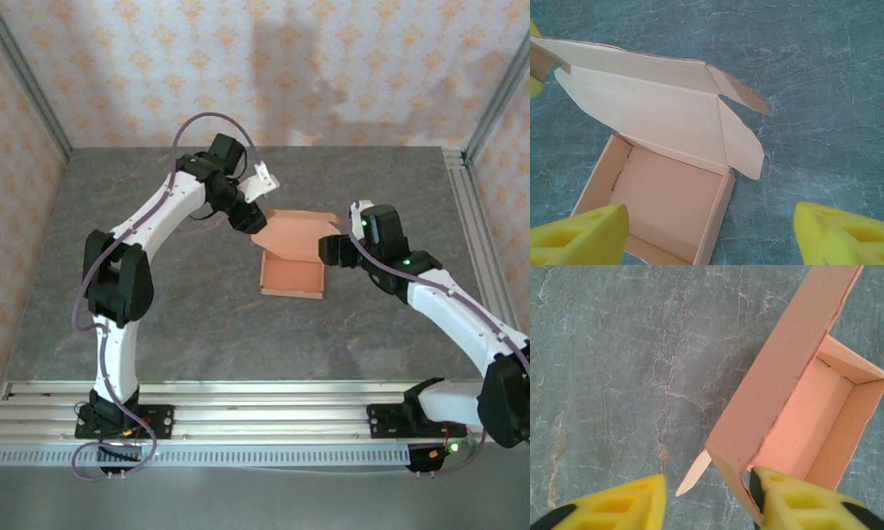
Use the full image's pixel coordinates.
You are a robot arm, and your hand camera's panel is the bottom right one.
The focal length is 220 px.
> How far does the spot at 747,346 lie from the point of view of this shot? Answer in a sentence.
The spot at 747,346 is at a depth of 24.3 cm.
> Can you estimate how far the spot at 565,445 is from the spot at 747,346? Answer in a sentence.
Taking depth into account, the spot at 747,346 and the spot at 565,445 are 21.5 cm apart.
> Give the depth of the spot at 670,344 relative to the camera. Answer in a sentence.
The spot at 670,344 lies at roughly 23.5 cm from the camera.
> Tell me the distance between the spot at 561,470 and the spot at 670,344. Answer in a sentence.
Measured point to point, the spot at 561,470 and the spot at 670,344 are 16.8 cm apart.
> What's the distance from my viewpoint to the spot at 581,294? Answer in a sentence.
The spot at 581,294 is at a depth of 23.3 cm.
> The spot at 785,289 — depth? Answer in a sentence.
Seen from the camera, the spot at 785,289 lies at a depth of 25.5 cm.
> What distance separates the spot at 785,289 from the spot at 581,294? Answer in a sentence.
The distance separating the spot at 785,289 and the spot at 581,294 is roughly 23.0 cm.
